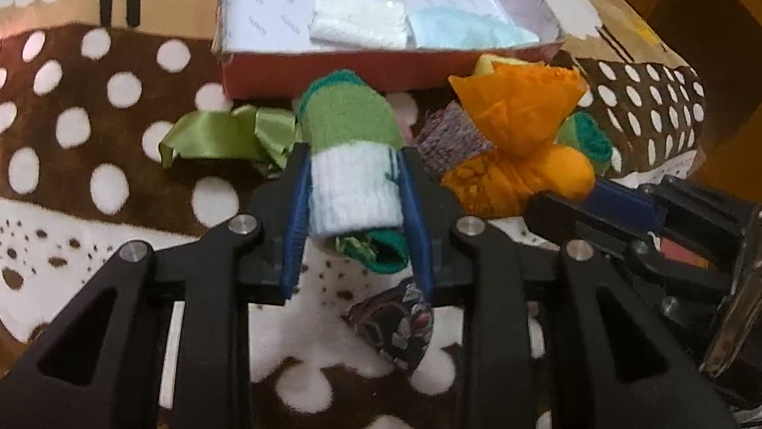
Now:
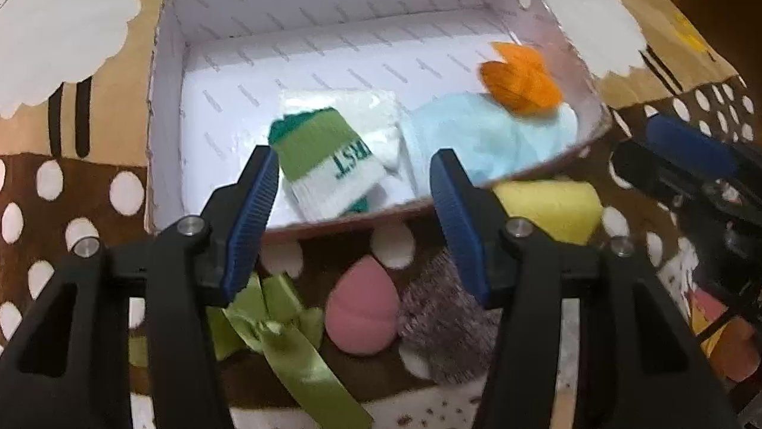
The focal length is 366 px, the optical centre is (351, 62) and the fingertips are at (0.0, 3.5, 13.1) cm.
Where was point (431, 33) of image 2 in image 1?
out of view
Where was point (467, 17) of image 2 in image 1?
out of view
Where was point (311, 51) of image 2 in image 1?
out of view
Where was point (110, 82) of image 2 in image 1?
out of view
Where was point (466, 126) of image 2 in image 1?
[456, 27]
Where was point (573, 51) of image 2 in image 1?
out of view
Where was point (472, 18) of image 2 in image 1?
out of view
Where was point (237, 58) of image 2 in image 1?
out of view
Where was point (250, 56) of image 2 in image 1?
out of view
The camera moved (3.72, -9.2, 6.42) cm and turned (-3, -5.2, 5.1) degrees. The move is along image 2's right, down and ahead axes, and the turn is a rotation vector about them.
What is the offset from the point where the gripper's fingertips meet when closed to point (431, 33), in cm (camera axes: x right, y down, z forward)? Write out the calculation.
Same point in image 1: out of view, so can't triangulate
Depth ≈ 29.6 cm
Right of the camera = (x − centre x) × depth / focal length = (431 − 351) × 29.6 / 366 = 6.5 cm
Down from the camera = (y − centre y) × depth / focal length = (33 − 62) × 29.6 / 366 = -2.3 cm
Offset = (right, down, depth) − fingertips = (6.5, -2.3, 29.6) − (0.0, 3.5, 13.1) = (6.5, -5.8, 16.5) cm
Between the fingers? no
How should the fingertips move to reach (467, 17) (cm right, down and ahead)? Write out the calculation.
Same point in image 1: out of view, so can't triangulate
Depth ≈ 31.2 cm
Right of the camera ≈ 10.4 cm
Down from the camera ≈ -4.0 cm
Offset = (right, down, depth) − fingertips = (10.4, -4.0, 31.2) − (0.0, 3.5, 13.1) = (10.4, -7.5, 18.1) cm
Between the fingers? no
